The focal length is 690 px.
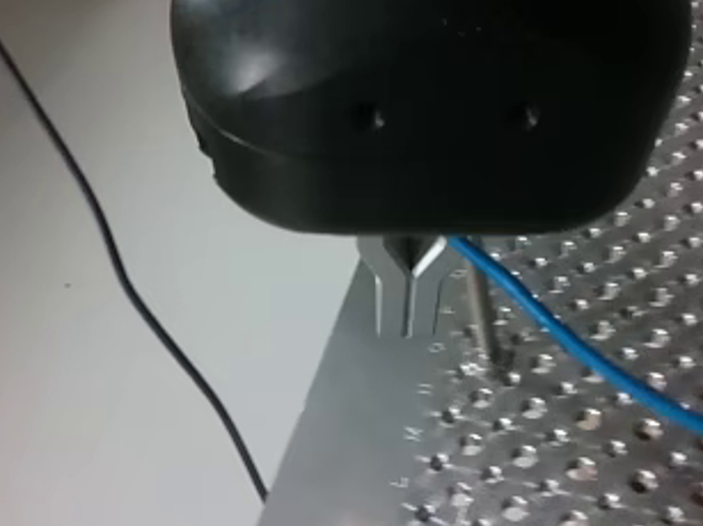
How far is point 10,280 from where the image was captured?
1.360 meters

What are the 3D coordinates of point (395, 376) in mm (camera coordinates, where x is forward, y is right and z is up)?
(290, 18, -48)

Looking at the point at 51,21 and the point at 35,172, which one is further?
the point at 51,21

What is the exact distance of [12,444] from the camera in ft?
3.671

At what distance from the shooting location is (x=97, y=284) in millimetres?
1290

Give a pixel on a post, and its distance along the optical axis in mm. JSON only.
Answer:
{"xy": [484, 319], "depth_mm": 263}

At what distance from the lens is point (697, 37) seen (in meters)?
0.375

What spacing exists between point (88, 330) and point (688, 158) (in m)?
1.107

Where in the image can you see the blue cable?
(594, 362)

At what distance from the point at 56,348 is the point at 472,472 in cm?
111.7

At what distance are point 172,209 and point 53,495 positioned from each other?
1.823 feet

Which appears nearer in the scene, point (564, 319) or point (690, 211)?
point (564, 319)

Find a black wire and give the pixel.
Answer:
[127, 287]

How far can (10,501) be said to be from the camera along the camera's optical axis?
3.458 ft

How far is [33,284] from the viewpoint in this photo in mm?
1338

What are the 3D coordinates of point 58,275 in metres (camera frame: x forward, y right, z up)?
(1.334, -0.559, -0.024)

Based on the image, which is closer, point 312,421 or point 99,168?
point 312,421

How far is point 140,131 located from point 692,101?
53.65 inches

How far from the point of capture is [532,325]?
0.289m

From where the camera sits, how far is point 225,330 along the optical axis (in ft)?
3.664
